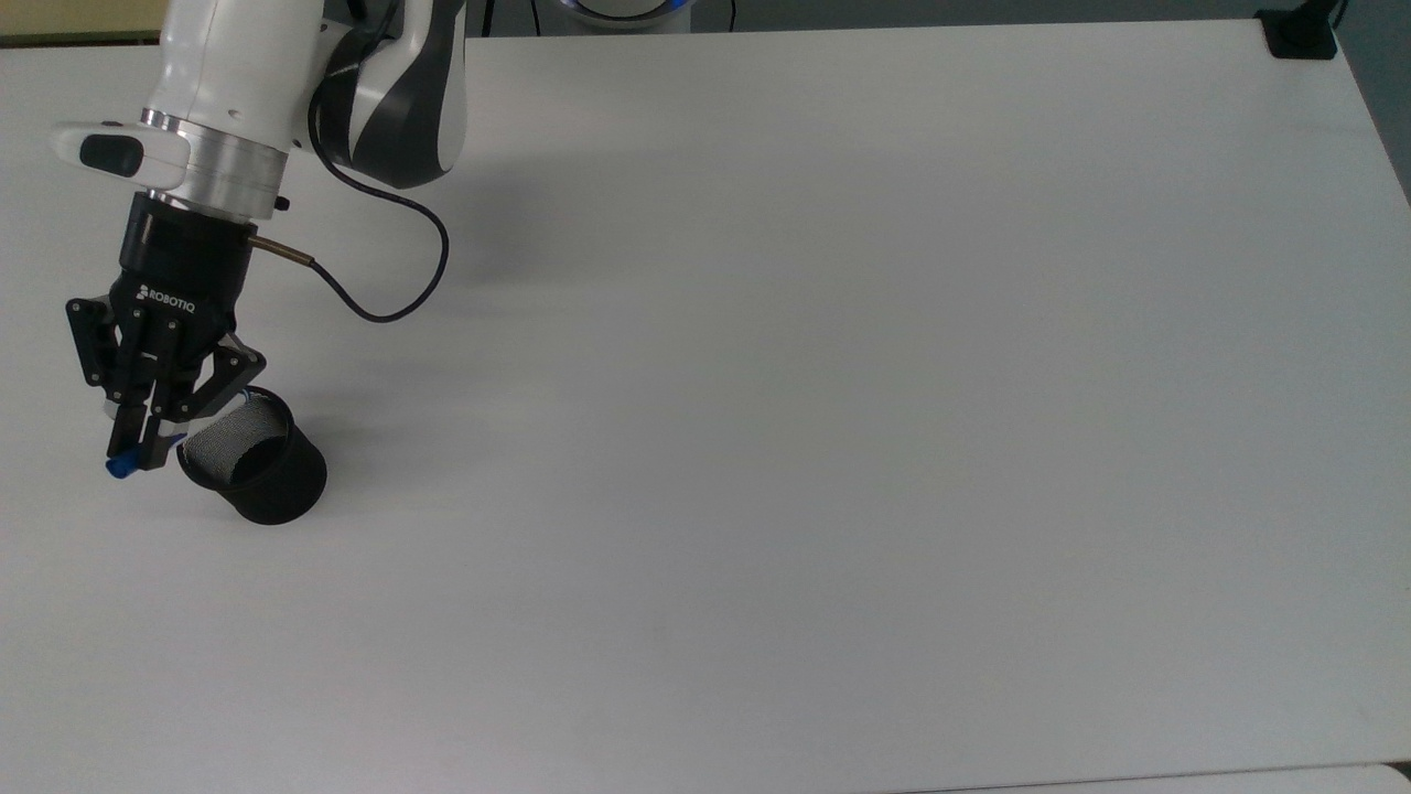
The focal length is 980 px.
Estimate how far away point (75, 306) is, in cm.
64.6
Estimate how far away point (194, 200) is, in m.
0.616
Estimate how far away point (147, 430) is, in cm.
65.0
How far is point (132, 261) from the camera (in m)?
0.615
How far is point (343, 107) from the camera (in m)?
0.682
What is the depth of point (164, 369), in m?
0.639
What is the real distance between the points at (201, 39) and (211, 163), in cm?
7.3
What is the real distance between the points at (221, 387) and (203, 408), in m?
0.019
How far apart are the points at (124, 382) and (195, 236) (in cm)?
11.5
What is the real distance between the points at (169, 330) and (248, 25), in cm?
19.8
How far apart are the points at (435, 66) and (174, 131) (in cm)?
17.7
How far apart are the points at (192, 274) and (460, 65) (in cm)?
24.0
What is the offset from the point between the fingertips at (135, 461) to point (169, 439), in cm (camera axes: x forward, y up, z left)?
-0.6, 1.5, -2.6
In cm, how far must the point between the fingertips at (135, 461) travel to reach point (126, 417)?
3.2
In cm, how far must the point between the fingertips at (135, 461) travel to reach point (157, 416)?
4.3
